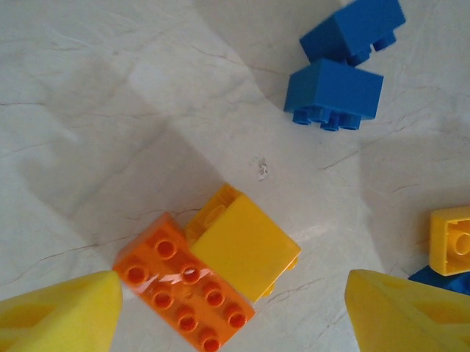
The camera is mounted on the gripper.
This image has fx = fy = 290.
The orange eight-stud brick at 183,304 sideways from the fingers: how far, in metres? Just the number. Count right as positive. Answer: -0.022
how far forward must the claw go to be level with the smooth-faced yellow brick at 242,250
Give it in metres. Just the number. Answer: 0.026
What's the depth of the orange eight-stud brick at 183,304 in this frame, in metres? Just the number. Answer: 0.129
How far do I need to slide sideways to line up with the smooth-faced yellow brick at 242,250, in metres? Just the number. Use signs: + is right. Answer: +0.004
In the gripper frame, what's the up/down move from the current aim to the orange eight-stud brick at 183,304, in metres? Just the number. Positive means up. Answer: -0.036
